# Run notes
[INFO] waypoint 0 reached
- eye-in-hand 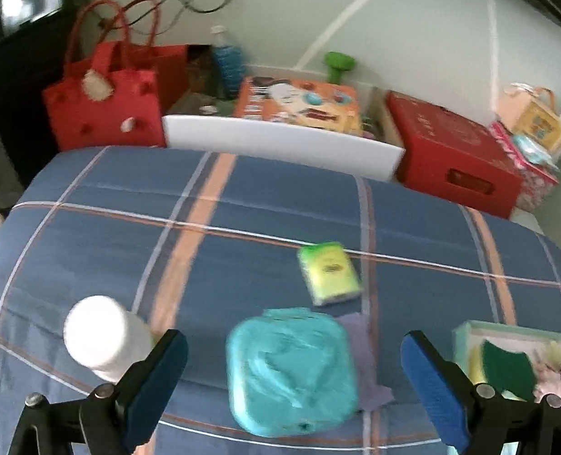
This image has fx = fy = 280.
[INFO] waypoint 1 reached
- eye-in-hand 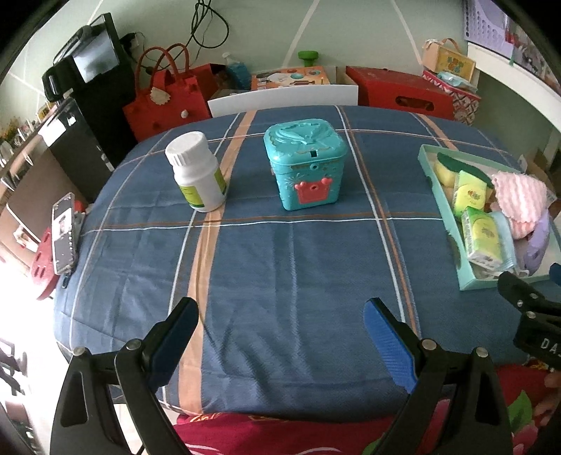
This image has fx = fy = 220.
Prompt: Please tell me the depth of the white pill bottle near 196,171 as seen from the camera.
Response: 0.227 m

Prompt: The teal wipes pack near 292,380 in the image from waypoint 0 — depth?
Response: 0.151 m

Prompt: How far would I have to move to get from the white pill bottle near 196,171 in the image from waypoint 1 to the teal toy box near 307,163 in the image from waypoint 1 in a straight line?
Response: 0.126 m

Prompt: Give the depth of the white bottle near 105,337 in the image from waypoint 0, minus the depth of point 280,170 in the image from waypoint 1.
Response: -0.063 m

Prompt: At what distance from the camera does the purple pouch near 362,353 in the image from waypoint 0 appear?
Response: 0.243 m

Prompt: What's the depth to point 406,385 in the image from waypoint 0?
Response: 0.225 m

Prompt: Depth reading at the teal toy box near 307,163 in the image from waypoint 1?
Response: 0.195 m

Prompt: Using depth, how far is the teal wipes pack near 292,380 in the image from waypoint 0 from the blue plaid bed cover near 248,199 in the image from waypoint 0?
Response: 0.251 m

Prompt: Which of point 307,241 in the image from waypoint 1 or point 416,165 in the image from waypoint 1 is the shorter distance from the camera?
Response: point 307,241 in the image from waypoint 1

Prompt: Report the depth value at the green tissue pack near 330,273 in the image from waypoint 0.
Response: 0.277 m

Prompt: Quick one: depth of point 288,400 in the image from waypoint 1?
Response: 0.144 m

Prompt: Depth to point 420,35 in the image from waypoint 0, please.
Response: 0.501 m

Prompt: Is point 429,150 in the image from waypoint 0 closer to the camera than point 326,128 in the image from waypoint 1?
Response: nope

